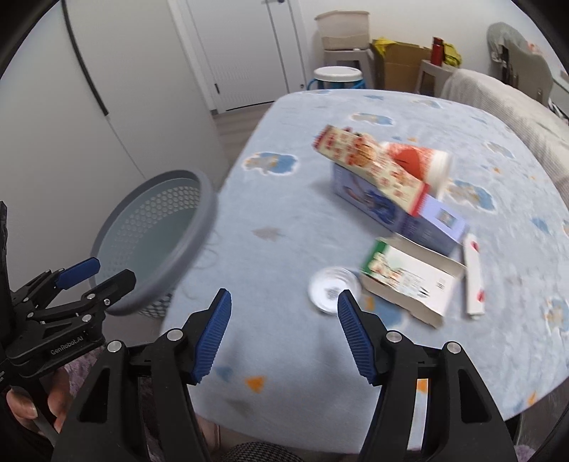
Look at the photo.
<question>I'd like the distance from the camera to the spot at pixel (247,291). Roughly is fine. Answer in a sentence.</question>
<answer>Measured from the camera, the spot at pixel (247,291) is 196 mm away.</answer>
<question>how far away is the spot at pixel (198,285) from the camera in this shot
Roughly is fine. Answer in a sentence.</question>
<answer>The spot at pixel (198,285) is at a depth of 209 mm.</answer>
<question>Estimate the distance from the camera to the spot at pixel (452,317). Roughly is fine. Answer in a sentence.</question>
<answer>The camera sees the spot at pixel (452,317) at a depth of 140 mm.</answer>
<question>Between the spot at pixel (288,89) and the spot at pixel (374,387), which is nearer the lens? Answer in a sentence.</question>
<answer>Of the spot at pixel (374,387) and the spot at pixel (288,89), the camera is closer to the spot at pixel (374,387).</answer>
